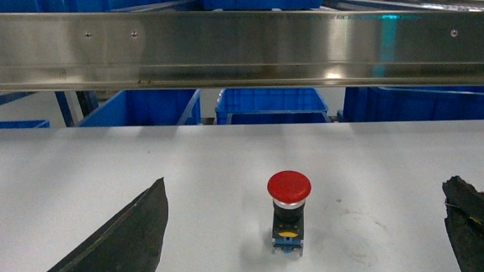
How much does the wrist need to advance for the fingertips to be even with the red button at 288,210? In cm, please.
roughly 13.8 cm
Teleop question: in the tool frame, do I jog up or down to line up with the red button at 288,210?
down
